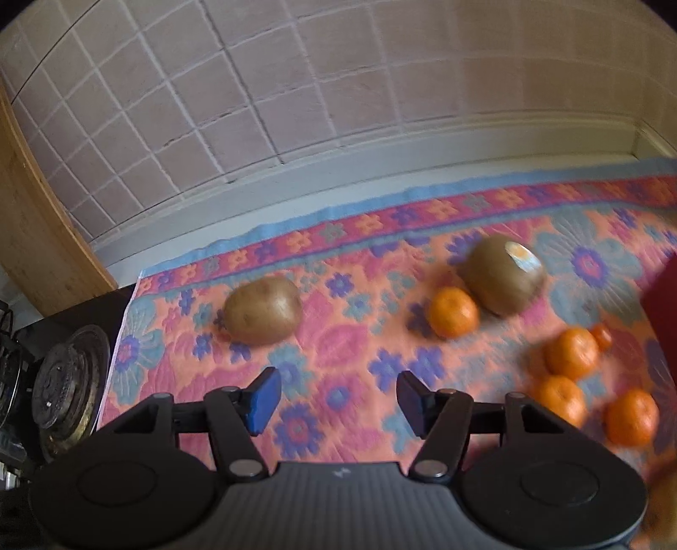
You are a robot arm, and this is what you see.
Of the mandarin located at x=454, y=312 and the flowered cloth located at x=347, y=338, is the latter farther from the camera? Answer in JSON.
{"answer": true}
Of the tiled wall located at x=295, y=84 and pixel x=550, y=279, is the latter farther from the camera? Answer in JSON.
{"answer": false}
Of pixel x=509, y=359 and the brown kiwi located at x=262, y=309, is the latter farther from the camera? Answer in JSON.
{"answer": true}
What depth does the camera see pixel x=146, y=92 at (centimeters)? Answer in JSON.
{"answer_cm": 25.2}
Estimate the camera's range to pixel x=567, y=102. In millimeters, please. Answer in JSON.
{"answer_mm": 252}
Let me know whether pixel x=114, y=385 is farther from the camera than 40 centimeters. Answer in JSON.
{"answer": false}
